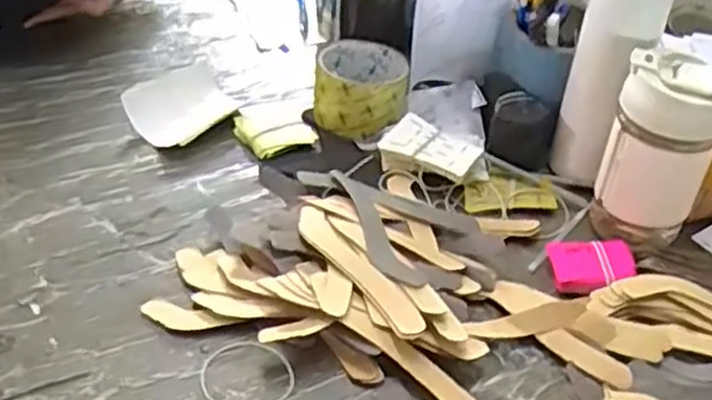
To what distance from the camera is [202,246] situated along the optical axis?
620 millimetres

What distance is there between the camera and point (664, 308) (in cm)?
54.4

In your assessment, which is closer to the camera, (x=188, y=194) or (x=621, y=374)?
(x=621, y=374)

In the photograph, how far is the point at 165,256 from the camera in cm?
60.1

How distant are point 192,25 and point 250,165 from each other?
0.275 metres

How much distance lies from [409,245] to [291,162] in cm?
14.8

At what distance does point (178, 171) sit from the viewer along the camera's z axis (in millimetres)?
680

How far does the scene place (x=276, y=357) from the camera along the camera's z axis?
1.713 feet

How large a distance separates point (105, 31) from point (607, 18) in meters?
0.531

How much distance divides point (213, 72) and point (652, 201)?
1.474 ft

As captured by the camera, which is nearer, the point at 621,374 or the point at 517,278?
the point at 621,374

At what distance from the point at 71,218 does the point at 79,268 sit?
60 mm

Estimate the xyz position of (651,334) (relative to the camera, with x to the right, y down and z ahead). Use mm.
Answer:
(213, 97, 532)

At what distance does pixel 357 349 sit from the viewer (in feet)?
1.691

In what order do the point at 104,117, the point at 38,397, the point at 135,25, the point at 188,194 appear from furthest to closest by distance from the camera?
the point at 135,25 > the point at 104,117 > the point at 188,194 > the point at 38,397

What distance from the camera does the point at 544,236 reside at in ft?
2.051

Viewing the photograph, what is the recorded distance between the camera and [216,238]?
0.621 meters

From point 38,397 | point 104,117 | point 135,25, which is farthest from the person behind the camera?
point 135,25

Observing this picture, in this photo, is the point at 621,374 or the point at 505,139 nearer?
the point at 621,374

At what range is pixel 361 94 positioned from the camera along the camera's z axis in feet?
2.252

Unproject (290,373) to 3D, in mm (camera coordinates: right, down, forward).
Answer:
(-44, 116, 516)

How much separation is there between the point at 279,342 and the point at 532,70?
0.342 meters

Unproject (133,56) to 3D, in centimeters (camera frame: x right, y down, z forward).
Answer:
(-22.9, -14.8, 83.2)
